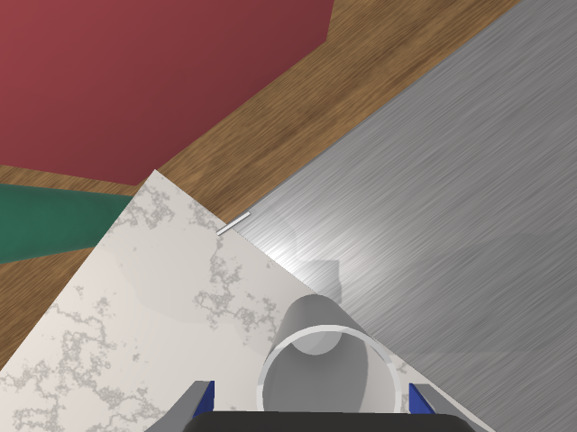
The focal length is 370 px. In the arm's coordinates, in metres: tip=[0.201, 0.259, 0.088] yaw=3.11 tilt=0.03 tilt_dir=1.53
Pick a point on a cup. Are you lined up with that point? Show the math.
Cup: pixel (326, 364)
Spot straight below the gripper: (302, 317)
Error right in the picture ≈ 0.017 m
Error up in the picture ≈ -0.028 m
Picture right, in the arm's axes = (cos(yaw), sin(yaw)) = (cos(3.11), sin(3.11)) = (-1.000, 0.032)
Picture up, in the arm's axes = (-sin(yaw), cos(yaw)) = (-0.032, -1.000)
Move = error right × picture right + error up × picture up = 0.017 × (-1.000, 0.032) + (-0.028) × (-0.032, -1.000) = (-0.016, 0.029) m
Goal = tip + move = (0.201, 0.259) + (-0.016, 0.029) = (0.185, 0.288) m
Length of the move = √((-0.016)² + 0.029²) = 0.033 m
Lined up (within 0.02 m)? 0.033 ≥ 0.02, so no
